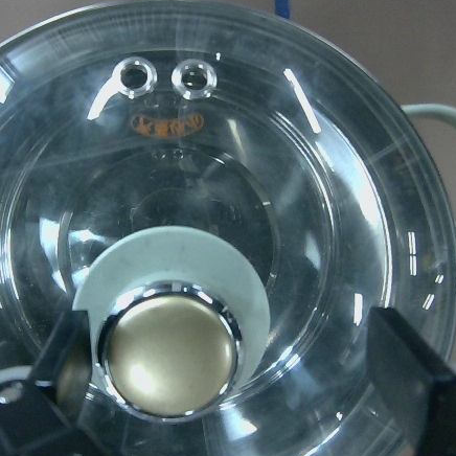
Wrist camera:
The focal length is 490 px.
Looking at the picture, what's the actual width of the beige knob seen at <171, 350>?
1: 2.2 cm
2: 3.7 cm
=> 2
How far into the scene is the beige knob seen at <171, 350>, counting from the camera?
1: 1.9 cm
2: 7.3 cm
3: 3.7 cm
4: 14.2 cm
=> 4
